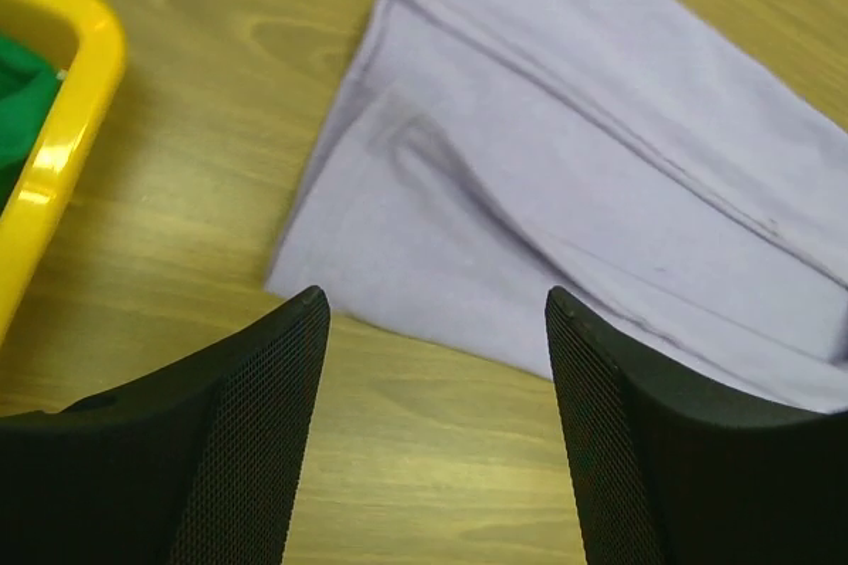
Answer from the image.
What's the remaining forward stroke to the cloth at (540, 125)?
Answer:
The approach-axis offset between the TCP and the cloth at (540, 125) is 16.3 cm.
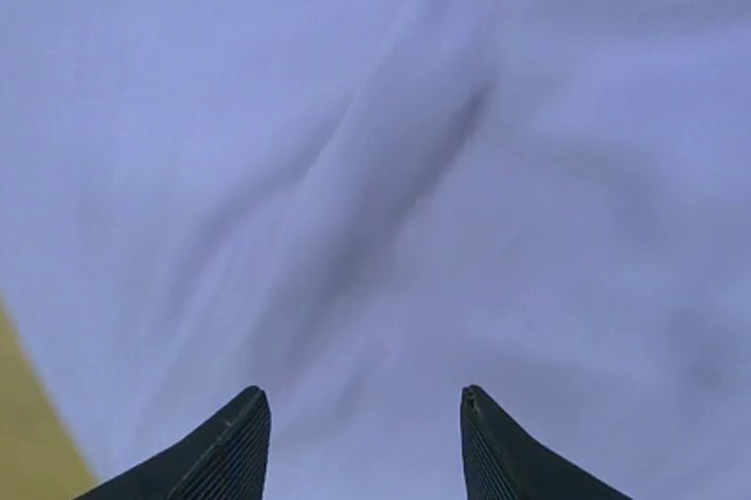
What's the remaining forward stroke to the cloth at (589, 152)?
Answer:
The approach-axis offset between the TCP and the cloth at (589, 152) is 8.8 cm.
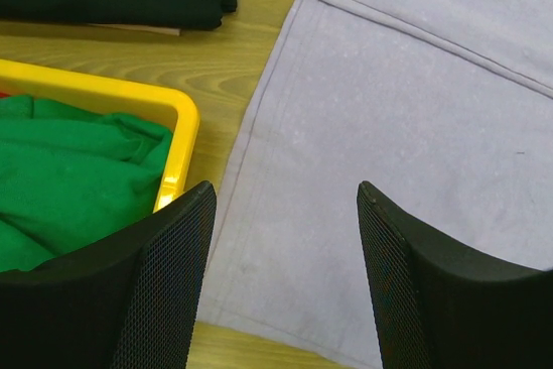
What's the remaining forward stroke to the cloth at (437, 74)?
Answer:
The approach-axis offset between the TCP and the cloth at (437, 74) is 17.3 cm.
